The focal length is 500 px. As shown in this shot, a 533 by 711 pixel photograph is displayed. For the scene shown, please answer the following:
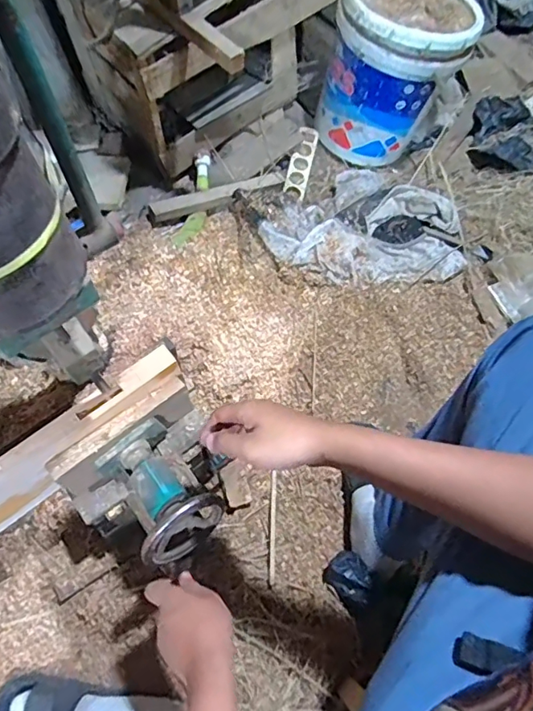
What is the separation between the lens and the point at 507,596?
0.462 meters

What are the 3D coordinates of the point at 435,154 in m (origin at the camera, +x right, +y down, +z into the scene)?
(0.435, -0.518, 1.274)

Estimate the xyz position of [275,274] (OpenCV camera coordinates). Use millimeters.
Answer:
(19, -175, 1070)

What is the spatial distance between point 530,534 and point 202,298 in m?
0.725

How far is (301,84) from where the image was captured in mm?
1247

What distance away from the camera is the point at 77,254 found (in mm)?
417

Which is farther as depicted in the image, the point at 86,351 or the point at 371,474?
the point at 86,351

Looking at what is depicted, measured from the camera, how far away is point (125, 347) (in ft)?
2.659

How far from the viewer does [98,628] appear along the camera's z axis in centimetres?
81.8

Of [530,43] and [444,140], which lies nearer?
[444,140]

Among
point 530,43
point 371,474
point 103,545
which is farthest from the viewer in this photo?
point 530,43

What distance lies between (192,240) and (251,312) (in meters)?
0.231

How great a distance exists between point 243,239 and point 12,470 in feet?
2.157

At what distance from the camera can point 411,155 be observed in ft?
4.363

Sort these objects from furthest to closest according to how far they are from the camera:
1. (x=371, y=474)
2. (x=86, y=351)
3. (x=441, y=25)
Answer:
(x=441, y=25) → (x=86, y=351) → (x=371, y=474)

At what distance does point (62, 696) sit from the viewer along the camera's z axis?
2.497ft

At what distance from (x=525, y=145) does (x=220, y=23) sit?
82.8 centimetres

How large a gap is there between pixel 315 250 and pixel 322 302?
0.367 ft

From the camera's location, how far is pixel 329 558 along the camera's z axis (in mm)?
849

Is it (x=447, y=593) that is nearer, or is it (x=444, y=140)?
(x=447, y=593)

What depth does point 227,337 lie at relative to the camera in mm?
927

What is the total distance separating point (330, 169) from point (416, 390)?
61.7cm

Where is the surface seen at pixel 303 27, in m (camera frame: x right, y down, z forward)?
(0.101, -0.892, 1.319)
